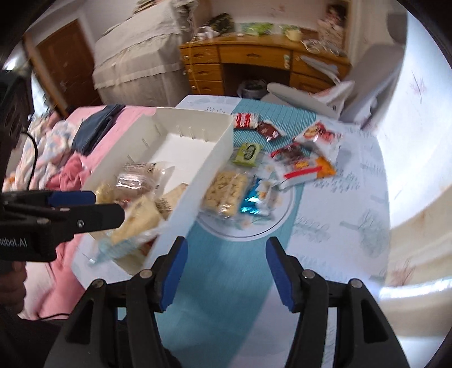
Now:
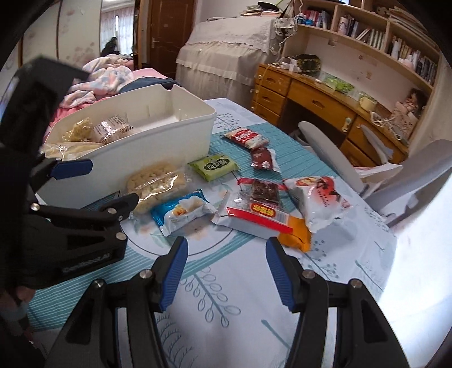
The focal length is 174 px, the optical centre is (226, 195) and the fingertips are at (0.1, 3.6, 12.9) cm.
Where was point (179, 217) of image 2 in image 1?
[265, 198]
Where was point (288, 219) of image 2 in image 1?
[316, 162]
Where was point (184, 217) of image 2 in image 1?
[267, 196]
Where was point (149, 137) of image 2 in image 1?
[206, 164]
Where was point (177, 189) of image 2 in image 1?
[246, 184]
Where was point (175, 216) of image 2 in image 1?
[263, 199]
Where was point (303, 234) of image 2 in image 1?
[327, 165]
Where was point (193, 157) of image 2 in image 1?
[229, 156]
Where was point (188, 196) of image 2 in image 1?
[256, 183]
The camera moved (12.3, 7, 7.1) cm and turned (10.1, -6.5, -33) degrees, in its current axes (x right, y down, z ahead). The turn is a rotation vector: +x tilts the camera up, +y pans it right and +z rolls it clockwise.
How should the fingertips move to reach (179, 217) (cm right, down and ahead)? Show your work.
Same point in image 1: (265, 198)
Lens distortion: small
With the camera's turn undone = (265, 198) rotated by (-10.1, 6.5, 33) degrees = (269, 256)
Parallax in x = 269 − 179 = 90 px
Pixels from centre = 269 − 226 = 43 px
Depth = (focal length × move right − pixels from centre × move ahead) / parallax = (174 × 12.3 − 43 × 7.1) / 90 = (2140.2 − 305.3) / 90 = 1834.9 / 90 = 20.4 cm
Right of the camera ≈ -5.8 cm
Down from the camera ≈ 2.7 cm
Offset = (right, down, depth) − fingertips = (-5.8, 2.7, 20.4) − (0.1, 3.6, 12.9) = (-5.9, -0.9, 7.5) cm
If I closed now, would that point be between the fingertips? no
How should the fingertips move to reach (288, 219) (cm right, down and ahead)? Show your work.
Same point in image 1: (316, 162)
Lens distortion: too large to triangulate
Depth ≈ 21.4 cm
Right of the camera ≈ 8.1 cm
Down from the camera ≈ 3.2 cm
Offset = (right, down, depth) − fingertips = (8.1, 3.2, 21.4) − (0.1, 3.6, 12.9) = (8.0, -0.4, 8.5) cm
If I closed now, would that point be between the fingertips? no
